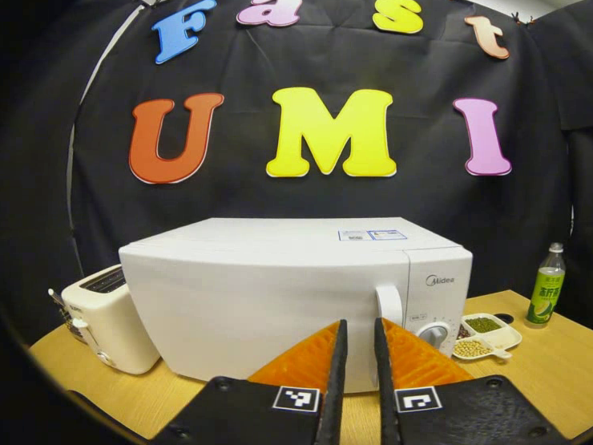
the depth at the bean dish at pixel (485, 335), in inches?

12.6 in

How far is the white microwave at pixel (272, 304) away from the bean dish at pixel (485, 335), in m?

0.383 m

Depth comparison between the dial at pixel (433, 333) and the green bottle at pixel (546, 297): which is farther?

the green bottle

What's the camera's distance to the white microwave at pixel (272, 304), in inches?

9.2 in

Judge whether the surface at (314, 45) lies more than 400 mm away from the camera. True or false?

true

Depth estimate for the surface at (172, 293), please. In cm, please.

25.1 cm

